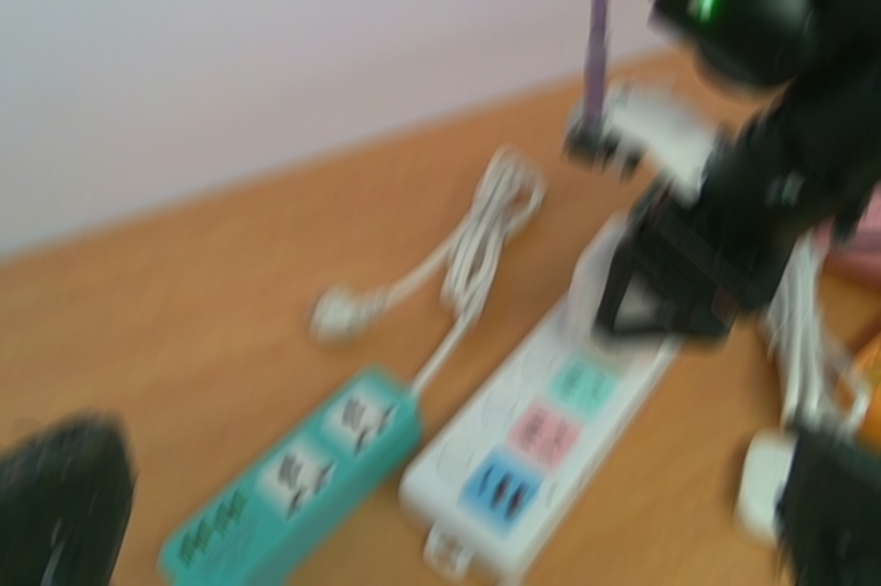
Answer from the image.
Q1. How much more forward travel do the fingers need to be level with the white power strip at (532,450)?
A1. 22.1 centimetres

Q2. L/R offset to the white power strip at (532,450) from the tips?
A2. 4.4 centimetres to the right

